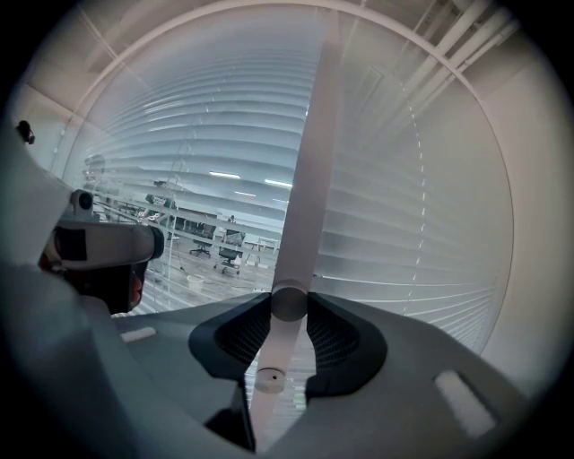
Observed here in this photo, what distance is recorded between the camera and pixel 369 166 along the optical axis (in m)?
0.154

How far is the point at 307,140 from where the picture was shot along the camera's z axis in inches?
4.42

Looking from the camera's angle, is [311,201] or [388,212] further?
[388,212]

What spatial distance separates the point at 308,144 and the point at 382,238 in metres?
0.145

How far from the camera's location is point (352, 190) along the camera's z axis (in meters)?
0.152

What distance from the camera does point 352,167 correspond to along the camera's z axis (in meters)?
0.152

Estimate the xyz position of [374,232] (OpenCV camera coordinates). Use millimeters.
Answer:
(110, 6, 156)

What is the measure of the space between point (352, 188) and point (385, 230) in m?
0.071

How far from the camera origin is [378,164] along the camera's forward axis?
155mm

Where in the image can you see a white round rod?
[279, 333]

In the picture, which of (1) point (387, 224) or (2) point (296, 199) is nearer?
(2) point (296, 199)

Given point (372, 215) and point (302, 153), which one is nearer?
point (302, 153)

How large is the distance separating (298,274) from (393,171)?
0.190 metres

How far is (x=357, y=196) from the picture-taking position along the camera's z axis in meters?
0.153

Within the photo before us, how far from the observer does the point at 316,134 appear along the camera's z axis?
0.368 ft

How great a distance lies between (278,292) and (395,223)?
0.569 feet

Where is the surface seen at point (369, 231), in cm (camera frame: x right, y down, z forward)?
(10.3, 0.5, 15.5)

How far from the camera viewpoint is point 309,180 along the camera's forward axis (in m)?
0.112
